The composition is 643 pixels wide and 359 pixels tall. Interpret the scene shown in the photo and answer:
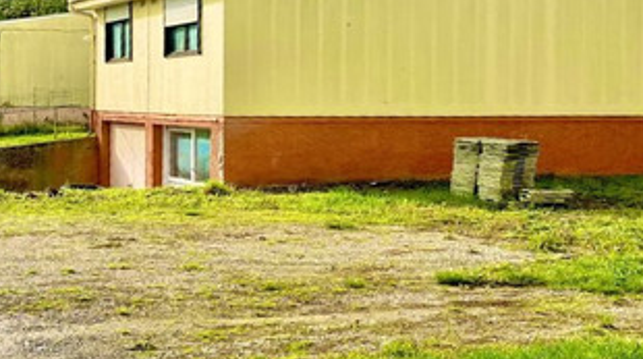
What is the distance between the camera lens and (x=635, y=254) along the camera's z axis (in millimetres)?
10372

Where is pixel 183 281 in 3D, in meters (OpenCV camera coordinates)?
(-1.16, 0.85, 8.57)

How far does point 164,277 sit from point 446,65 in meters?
10.3

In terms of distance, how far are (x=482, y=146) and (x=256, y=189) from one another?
366cm

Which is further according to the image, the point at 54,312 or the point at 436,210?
the point at 436,210

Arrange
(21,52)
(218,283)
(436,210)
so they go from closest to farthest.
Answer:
(218,283)
(436,210)
(21,52)

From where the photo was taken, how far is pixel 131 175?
2151cm

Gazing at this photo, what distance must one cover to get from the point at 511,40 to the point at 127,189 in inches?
285

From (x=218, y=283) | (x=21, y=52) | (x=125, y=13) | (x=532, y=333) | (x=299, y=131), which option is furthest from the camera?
(x=21, y=52)

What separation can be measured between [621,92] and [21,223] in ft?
38.1

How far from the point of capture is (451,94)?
18024 mm

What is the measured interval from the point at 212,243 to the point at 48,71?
2030 centimetres

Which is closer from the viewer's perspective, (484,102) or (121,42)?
(484,102)

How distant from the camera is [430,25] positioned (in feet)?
58.3

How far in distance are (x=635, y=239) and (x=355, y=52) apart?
23.0 feet

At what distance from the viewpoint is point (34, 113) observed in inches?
1137

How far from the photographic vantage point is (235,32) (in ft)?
53.9

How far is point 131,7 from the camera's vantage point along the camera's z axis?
2094cm

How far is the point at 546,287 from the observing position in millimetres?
8743

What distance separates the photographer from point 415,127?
17.8 meters

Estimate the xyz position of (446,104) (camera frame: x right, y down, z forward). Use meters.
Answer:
(2.17, -1.31, 18.02)

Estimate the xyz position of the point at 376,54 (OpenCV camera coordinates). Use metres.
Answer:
(0.92, -2.12, 17.42)
